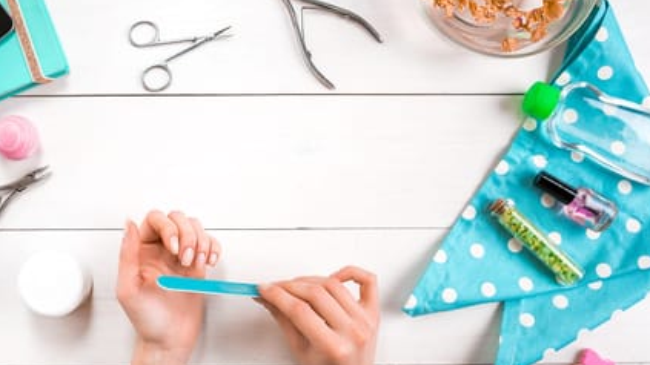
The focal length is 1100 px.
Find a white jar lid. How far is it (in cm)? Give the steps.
Pixel: (53, 284)
Opposite edges: (19, 275), (89, 292)
Size in pixels = √((89 − 19)² + (292 − 275)²) = 72 px
Real size ≈ 6.5 cm
Distance = focal length × real size / size in pixels = 1100 × 6.5 / 72 = 99.3 cm
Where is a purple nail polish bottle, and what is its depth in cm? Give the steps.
Pixel: (578, 203)
Opposite edges: (535, 177), (612, 221)
Size in pixels = √((612 − 535)² + (221 − 177)²) = 89 px
Real size ≈ 8.0 cm
Distance = focal length × real size / size in pixels = 1100 × 8.0 / 89 = 98.9 cm
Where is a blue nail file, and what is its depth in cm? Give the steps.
Pixel: (208, 286)
Opposite edges: (159, 281), (258, 290)
Size in pixels = √((258 − 159)² + (290 − 281)²) = 99 px
Real size ≈ 8.2 cm
Distance = focal length × real size / size in pixels = 1100 × 8.2 / 99 = 91.1 cm
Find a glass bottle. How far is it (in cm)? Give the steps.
Pixel: (537, 243)
Opposite edges: (494, 201), (578, 281)
Size in pixels = √((578 − 494)² + (281 − 201)²) = 116 px
Real size ≈ 10.4 cm
Distance = focal length × real size / size in pixels = 1100 × 10.4 / 116 = 98.6 cm
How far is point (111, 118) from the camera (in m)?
1.012
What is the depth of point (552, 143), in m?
0.997
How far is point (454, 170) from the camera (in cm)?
101.1
